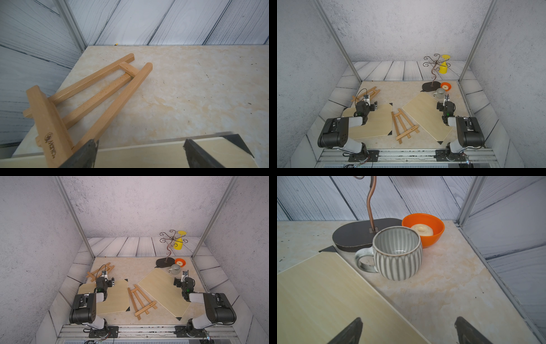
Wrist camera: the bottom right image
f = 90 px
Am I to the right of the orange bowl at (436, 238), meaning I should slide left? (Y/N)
N

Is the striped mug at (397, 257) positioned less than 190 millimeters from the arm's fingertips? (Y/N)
Y

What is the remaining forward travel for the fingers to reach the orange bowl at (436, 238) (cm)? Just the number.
18

